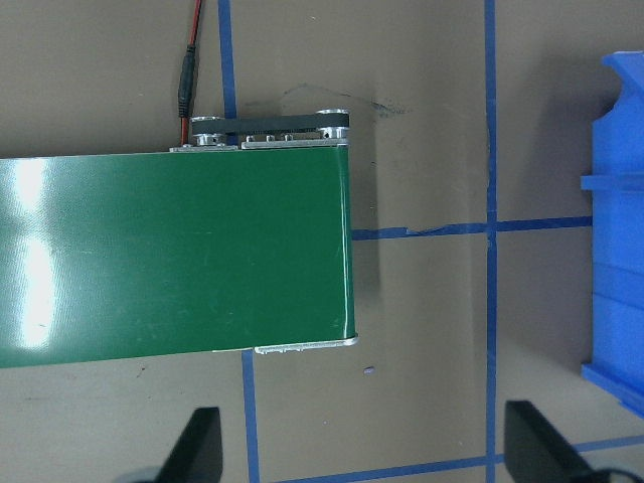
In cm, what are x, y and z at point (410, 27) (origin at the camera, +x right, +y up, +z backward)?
(7.3, 18.8, -41.4)

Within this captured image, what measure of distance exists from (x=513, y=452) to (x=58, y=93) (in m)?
0.41

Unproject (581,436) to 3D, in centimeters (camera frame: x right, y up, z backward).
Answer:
(26.5, -20.7, -48.4)

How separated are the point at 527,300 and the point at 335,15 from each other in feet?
1.06

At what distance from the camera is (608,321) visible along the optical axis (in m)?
0.44

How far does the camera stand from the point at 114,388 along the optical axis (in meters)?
0.42

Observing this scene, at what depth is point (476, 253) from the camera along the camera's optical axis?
0.45 metres

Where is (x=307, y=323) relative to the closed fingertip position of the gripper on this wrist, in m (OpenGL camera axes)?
(-0.027, -0.006, -0.200)

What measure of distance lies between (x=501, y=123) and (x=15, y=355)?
1.463 feet

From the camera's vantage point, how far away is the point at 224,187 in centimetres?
34.4

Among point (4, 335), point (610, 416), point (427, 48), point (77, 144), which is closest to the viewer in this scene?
point (4, 335)

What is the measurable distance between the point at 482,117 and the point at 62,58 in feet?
1.21

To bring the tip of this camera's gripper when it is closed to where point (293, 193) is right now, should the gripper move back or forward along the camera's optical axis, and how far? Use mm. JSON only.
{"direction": "forward", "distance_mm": 190}

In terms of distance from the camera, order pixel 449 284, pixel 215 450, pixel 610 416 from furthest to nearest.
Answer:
pixel 610 416
pixel 449 284
pixel 215 450

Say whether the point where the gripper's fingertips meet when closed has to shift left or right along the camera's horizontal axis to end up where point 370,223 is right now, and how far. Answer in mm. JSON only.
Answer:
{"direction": "right", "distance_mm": 29}

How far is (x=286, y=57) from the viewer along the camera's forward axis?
404 millimetres

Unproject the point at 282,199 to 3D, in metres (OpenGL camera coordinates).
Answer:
(-0.034, 0.029, -0.350)

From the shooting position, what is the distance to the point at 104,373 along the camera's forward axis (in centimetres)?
41.4

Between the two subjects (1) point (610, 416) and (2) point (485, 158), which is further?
(1) point (610, 416)

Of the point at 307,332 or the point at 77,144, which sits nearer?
the point at 307,332

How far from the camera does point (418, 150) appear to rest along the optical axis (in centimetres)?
42.8

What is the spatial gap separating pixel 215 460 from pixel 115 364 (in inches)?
12.61

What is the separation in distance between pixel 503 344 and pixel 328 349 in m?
0.17

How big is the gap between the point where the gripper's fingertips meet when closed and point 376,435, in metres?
0.33

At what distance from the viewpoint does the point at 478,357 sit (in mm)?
459

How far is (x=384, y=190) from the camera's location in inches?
16.86
